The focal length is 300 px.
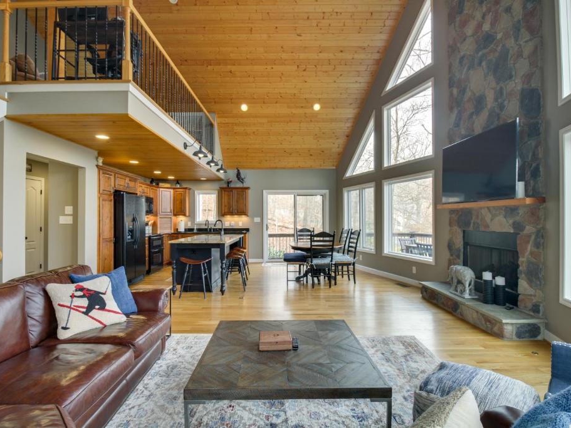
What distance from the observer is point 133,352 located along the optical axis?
1.98m

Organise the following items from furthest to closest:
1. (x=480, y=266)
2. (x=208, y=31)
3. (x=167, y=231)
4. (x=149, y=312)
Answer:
(x=167, y=231)
(x=208, y=31)
(x=480, y=266)
(x=149, y=312)

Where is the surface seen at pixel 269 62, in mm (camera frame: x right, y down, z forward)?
(-337, -3080, 6013)

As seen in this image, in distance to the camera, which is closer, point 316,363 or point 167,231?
point 316,363

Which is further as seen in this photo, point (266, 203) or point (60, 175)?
point (266, 203)

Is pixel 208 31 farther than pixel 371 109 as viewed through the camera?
No

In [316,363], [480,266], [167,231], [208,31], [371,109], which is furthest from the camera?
[167,231]

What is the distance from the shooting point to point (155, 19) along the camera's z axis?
5.34 meters

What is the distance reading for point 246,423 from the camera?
72.6 inches

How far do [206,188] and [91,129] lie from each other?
189 inches

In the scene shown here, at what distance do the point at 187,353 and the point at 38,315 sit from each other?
1.24 meters

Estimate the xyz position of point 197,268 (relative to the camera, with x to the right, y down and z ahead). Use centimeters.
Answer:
(-152, 94, 508)

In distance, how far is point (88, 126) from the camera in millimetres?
3496

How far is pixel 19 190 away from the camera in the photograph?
3309mm

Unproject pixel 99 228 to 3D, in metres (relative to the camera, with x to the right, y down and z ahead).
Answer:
(-3.12, 0.24, 4.90)

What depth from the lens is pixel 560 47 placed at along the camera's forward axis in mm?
2983

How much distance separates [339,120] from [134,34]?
4825mm

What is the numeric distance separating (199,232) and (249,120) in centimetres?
338

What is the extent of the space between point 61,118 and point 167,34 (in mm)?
3338

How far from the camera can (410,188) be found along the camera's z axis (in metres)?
5.70

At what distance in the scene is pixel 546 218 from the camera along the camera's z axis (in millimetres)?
3192

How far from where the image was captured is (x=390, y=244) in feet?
20.3

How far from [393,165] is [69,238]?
19.5 feet
